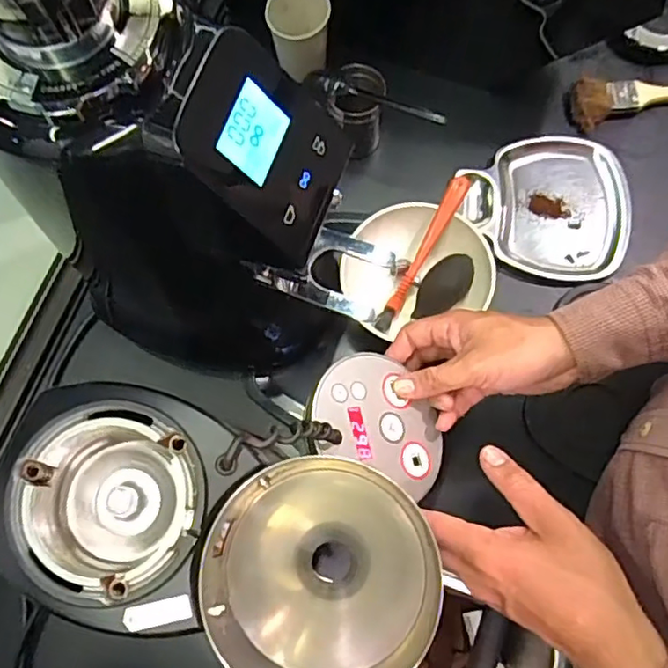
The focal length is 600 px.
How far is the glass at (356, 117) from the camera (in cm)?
62.3
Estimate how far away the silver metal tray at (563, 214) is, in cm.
63.9
